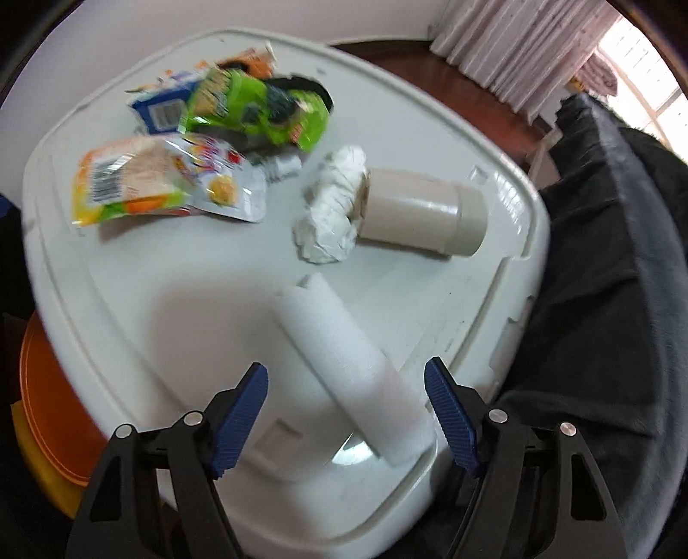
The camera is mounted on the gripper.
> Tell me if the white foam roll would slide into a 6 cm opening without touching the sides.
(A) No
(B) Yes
(B) Yes
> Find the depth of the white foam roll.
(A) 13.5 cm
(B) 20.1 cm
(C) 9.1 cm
(A) 13.5 cm
